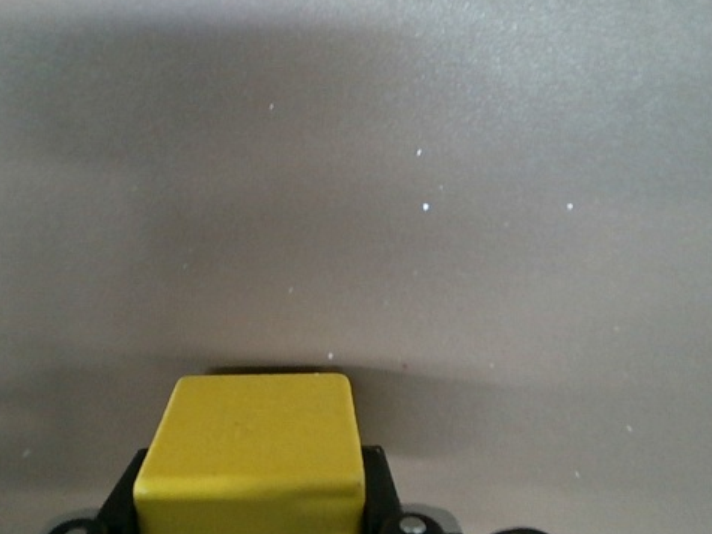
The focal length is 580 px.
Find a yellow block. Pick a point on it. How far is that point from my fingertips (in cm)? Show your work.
Where the fingertips would meet: at (260, 476), depth ~ 16.4 cm
Yellow block: at (250, 486), depth ~ 12.1 cm
Ahead = object depth - fingertip depth = 12.1 - 16.4 = -4.3 cm
Right of the fingertips ~ 0.1 cm
Down from the fingertips ~ -1.4 cm
Total distance = sqrt(ahead**2 + right**2 + down**2) = sqrt((-4.3)**2 + 0.1**2 + (-1.4)**2) = 4.5 cm
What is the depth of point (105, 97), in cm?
14.9
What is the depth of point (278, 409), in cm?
14.7
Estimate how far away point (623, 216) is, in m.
0.151
